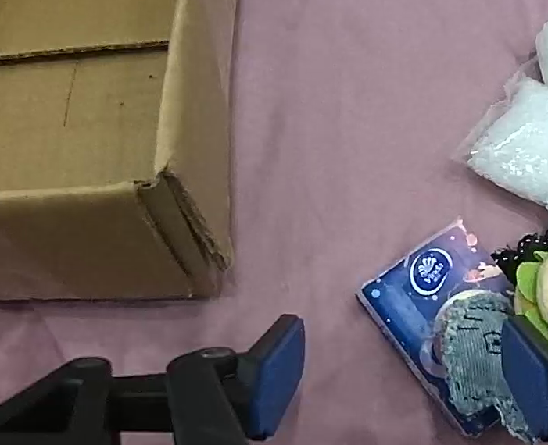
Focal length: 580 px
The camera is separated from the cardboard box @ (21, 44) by 9.5 inches.
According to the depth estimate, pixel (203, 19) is 6.2 inches from the camera.
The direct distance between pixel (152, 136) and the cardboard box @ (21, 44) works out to 3.3 inches.
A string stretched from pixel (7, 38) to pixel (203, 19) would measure 5.5 inches.
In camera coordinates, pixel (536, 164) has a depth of 8.2 inches.
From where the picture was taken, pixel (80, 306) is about 7.8 inches away.
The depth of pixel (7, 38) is 9.6 inches.
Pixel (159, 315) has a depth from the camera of 7.8 inches.
